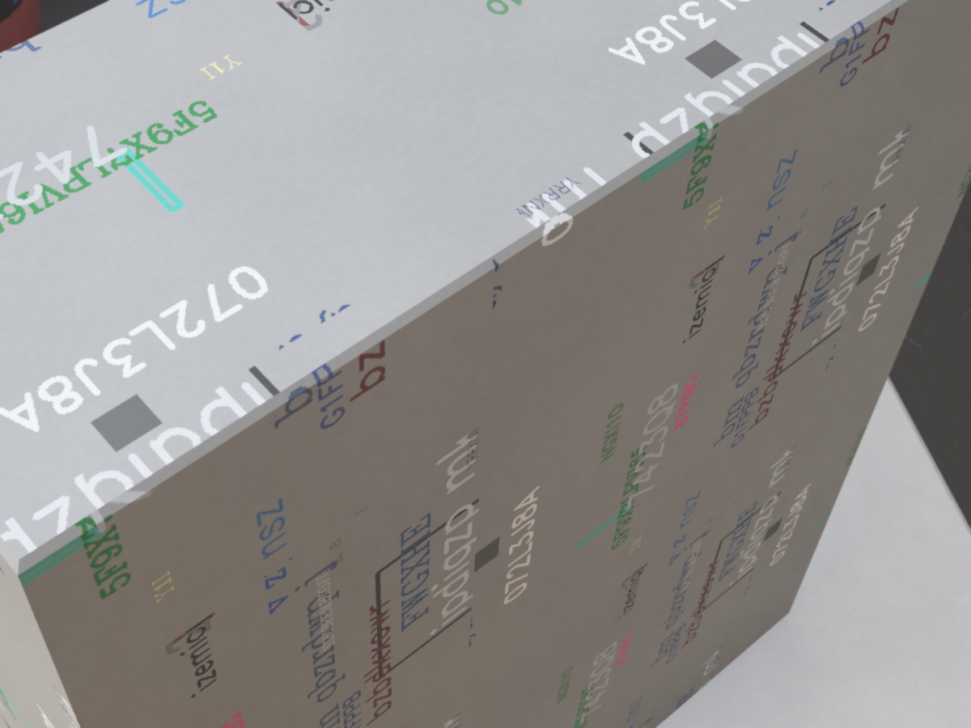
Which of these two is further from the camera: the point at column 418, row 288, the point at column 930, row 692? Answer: Looking at the point at column 418, row 288 and the point at column 930, row 692, the one further back is the point at column 930, row 692.
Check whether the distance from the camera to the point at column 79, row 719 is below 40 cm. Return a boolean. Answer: true
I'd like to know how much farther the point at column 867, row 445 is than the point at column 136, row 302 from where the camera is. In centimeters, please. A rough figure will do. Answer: With the point at column 136, row 302 set to zero depth, the point at column 867, row 445 sits at 24 cm.
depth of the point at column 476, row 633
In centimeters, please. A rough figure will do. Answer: As far as I can tell, the point at column 476, row 633 is 22 cm from the camera.
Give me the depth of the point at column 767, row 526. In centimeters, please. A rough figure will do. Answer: The range from the camera to the point at column 767, row 526 is 30 cm.
